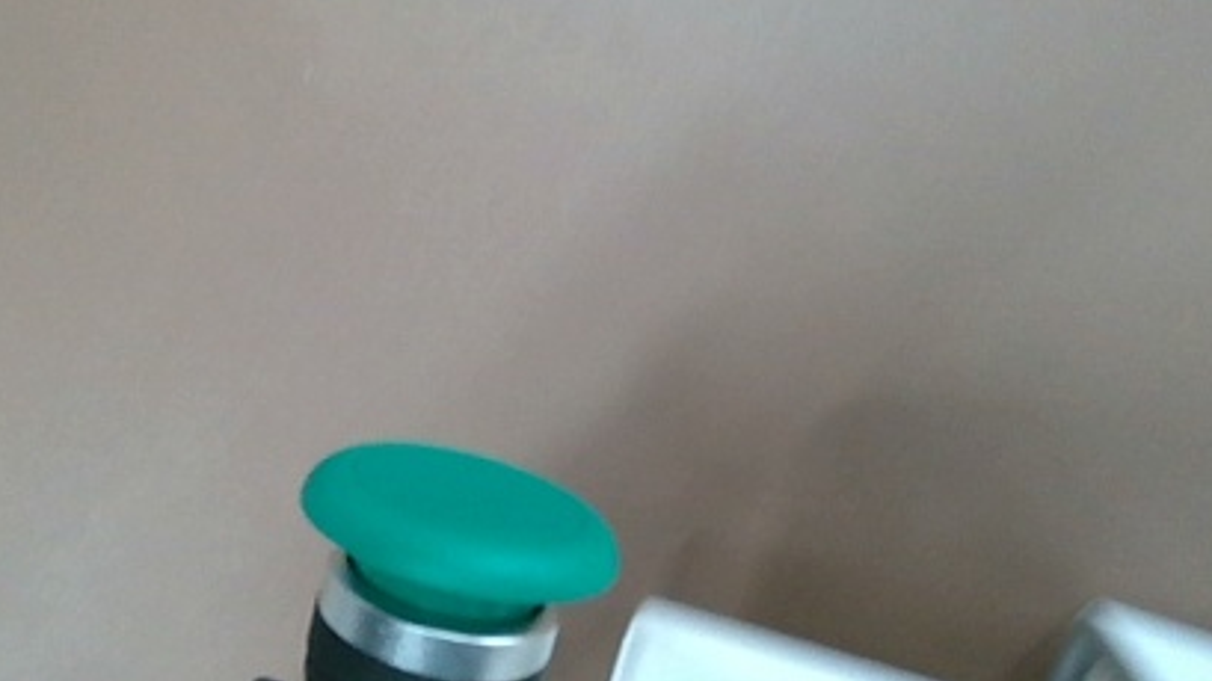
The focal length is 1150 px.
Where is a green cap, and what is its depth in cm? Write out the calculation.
Location: (460, 543)
Edges: (305, 510), (616, 572)
Span in pixels = sqrt((616 - 305)^2 + (572 - 510)^2) = 317 px
Actual span: about 3.8 cm
Depth = focal length * actual span / span in pixels = 1150 * 3.8 / 317 = 13.8 cm
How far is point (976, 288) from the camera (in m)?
0.388
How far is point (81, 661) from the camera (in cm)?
50.0
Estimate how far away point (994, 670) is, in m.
0.418
